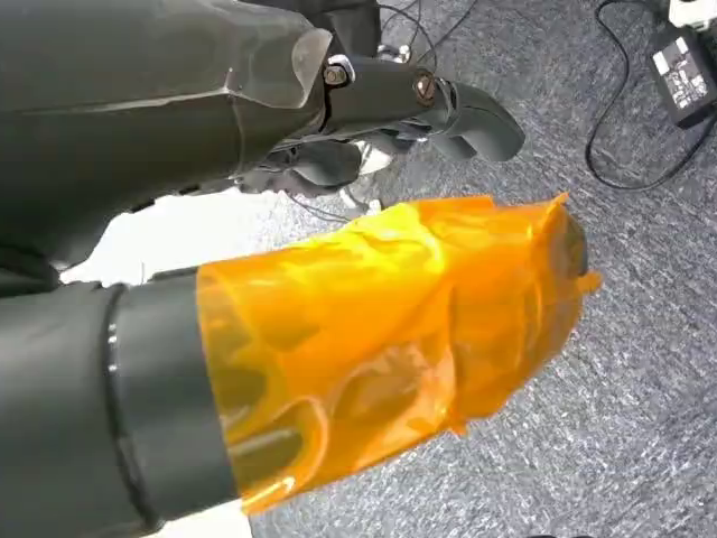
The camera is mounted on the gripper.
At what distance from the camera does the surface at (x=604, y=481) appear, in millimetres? Roughly 514 mm
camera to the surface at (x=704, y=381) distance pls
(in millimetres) Roughly 438 mm
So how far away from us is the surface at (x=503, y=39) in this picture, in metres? Roughly 0.675 m
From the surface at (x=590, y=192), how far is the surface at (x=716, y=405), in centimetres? Roughly 26.1 cm
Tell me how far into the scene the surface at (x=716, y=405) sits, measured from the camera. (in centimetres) Roughly 42.9 cm
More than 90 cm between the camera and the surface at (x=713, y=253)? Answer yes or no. No
